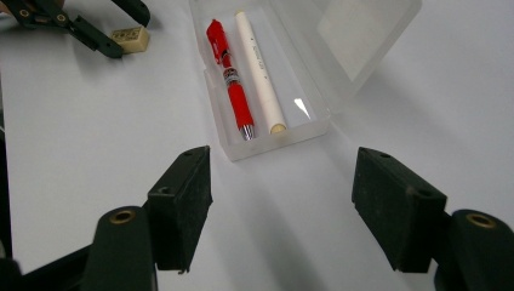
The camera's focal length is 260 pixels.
Query: If you scatter-plot the objects' pixel coordinates on matplotlib's default y-up axes without inverting them, which of the white pen near (275, 123) or the small beige rectangular eraser near (131, 38) is plotted lower?
Result: the small beige rectangular eraser
Query: Which way, right or left in the camera's view, would the red pen near (216, 36) move if kicked on the side turned toward the small beige rectangular eraser near (131, 38)?
Result: right
Query: Moving sideways at a steady speed, the small beige rectangular eraser near (131, 38) would exit the picture slowest by heading which way, left or right?
Result: right
Query: With image rows numbered from the top starting at zero, is the row number of the small beige rectangular eraser near (131, 38) smaller than that of the white pen near (275, 123)?
Result: yes
